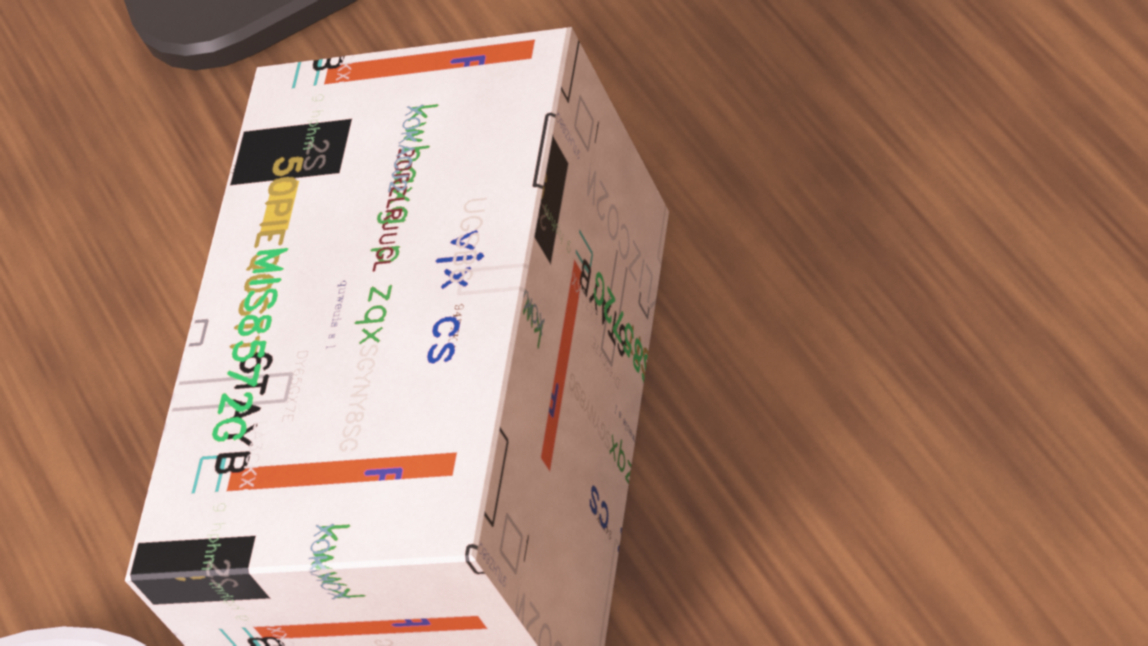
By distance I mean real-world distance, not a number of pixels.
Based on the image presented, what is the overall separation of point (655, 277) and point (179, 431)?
0.122m

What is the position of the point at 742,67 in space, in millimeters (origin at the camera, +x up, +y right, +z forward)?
(60, 40, 668)

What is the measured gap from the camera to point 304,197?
59.7 cm

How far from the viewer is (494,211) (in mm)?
576

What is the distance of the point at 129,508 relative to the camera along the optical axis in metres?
0.655

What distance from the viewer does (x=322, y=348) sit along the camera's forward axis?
1.871 ft

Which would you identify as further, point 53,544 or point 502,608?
point 53,544

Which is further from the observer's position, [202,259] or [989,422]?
[202,259]

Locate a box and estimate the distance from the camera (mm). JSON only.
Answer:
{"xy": [412, 359], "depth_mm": 561}

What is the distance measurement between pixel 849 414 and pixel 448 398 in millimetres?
96

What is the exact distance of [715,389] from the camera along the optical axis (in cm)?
61.7

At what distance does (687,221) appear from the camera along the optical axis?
647 millimetres

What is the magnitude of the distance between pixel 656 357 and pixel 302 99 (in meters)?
0.096

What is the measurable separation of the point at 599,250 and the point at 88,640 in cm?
13.7

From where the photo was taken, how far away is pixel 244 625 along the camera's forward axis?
1.848 ft

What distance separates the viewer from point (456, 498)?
53.7 cm

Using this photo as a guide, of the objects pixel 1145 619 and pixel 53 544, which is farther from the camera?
pixel 53 544

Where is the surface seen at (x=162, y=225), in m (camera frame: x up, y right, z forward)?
(0.024, -0.102, 0.705)
